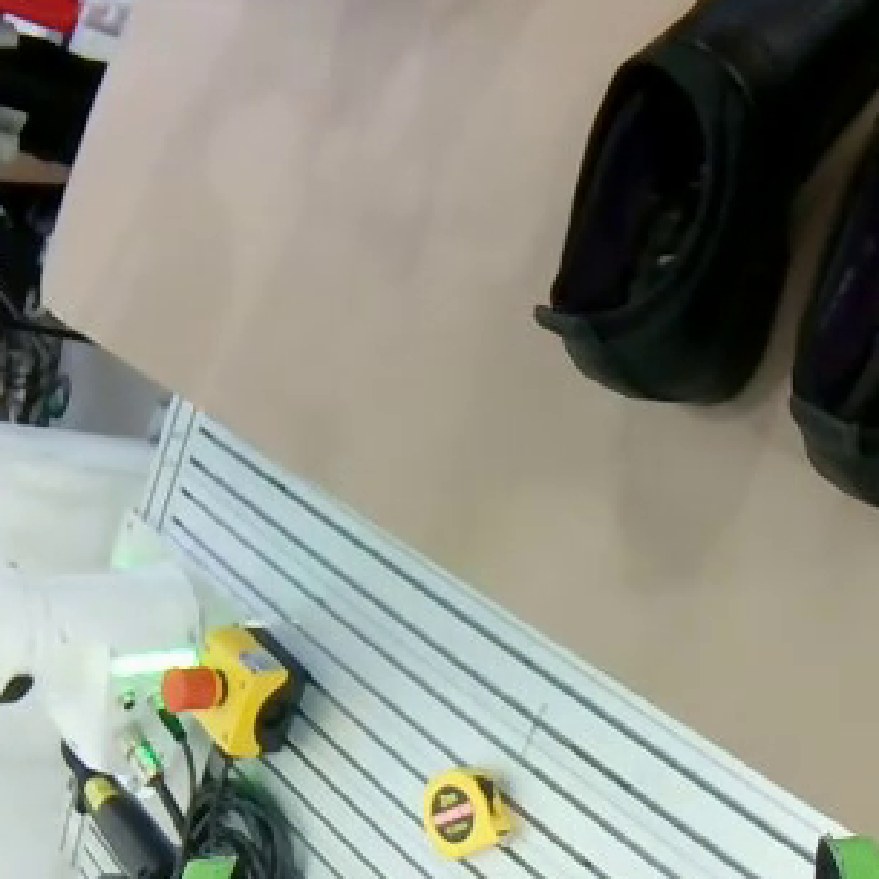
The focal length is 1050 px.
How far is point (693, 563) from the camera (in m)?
0.45
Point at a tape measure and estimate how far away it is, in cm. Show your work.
Pixel: (451, 808)
Edges: (448, 770), (480, 851)
Size in pixels = √((480 − 448)² + (851 − 770)²) = 87 px
Physical size ≈ 5.8 cm
Distance from the camera = focal length × physical size ÷ size in pixels = 1050 × 5.8 ÷ 87 = 70.0 cm
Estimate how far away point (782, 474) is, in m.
0.42
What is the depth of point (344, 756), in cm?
79.3
